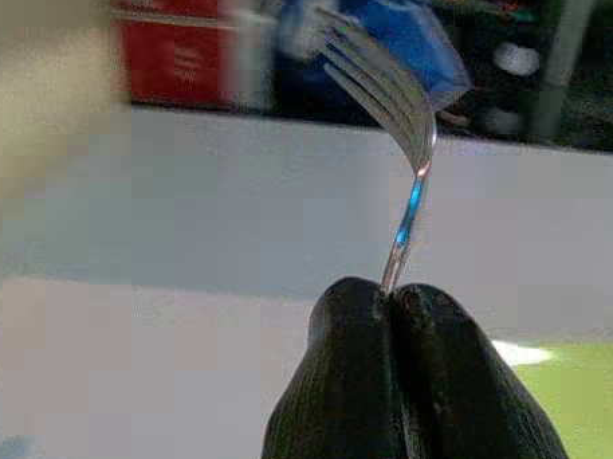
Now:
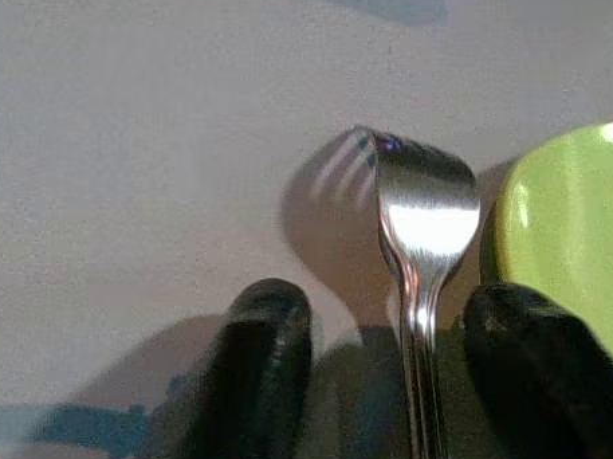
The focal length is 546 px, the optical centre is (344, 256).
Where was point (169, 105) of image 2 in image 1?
[209, 398]
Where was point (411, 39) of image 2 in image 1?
hidden
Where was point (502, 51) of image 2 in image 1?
hidden
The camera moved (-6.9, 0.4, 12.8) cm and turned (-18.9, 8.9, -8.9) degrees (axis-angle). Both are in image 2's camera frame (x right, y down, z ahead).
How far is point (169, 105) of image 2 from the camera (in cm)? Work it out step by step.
Same point in image 1: (209, 398)
Lens distortion: small
With the camera's turn undone = (209, 398) rotated by (18.9, -8.9, 8.9) degrees = (112, 188)
Parallax in y = 188 - 105 = 83 px
Pixels from centre = 188 - 256 = -68 px
Depth = (focal length * move down - pixels from centre * move ahead) / parallax = (546 * 0.4 - (-68) * 12.8) / 83 = (218.4 - (-870.4)) / 83 = 1088.8 / 83 = 13.1 cm
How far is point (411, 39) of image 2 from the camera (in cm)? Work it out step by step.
Same point in image 1: hidden, so can't triangulate
Depth: about 19.4 cm
